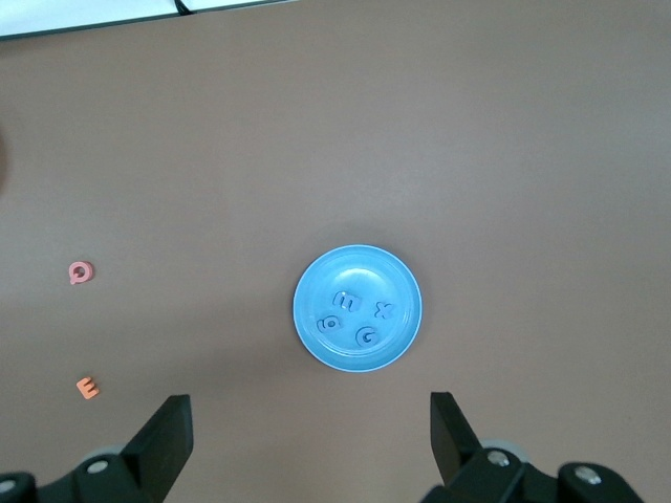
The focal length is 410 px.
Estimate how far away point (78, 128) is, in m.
0.627
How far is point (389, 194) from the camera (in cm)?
64.0
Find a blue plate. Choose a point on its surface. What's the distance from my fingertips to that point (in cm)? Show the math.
Where the fingertips would meet: pixel (311, 400), depth ≈ 16.4 cm
Blue plate: pixel (356, 268), depth ≈ 64.0 cm
Forward = object depth - fingertip depth = 64.0 - 16.4 = 47.6 cm
Right of the fingertips ≈ 4.1 cm
Down from the fingertips ≈ -3.5 cm
Straight-line distance = √(forward² + right² + down²) = √(47.6² + 4.1² + (-3.5)²) = 47.9 cm
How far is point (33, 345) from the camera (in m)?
0.640
